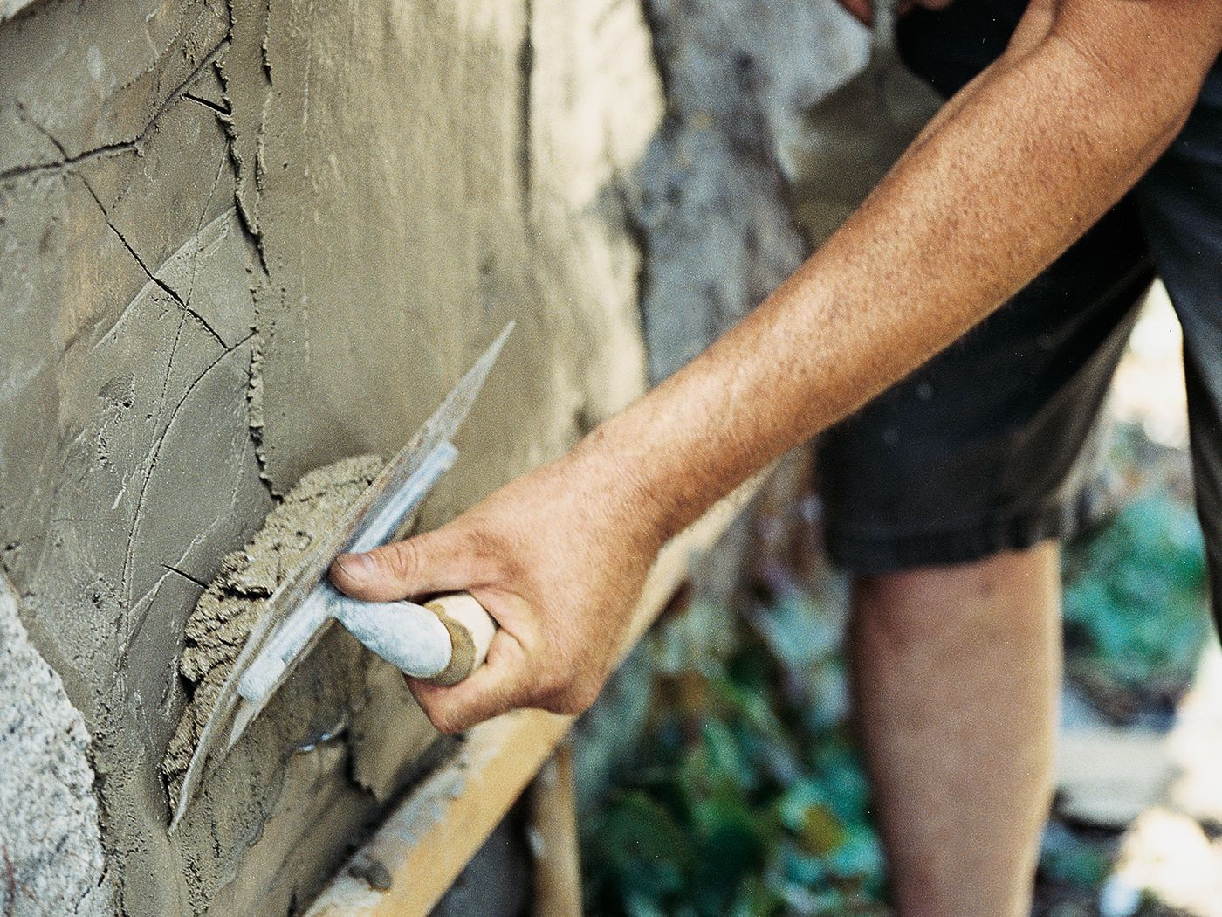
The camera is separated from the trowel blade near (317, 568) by 843 millimeters.
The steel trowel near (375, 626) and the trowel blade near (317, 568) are 34 millimeters apart.
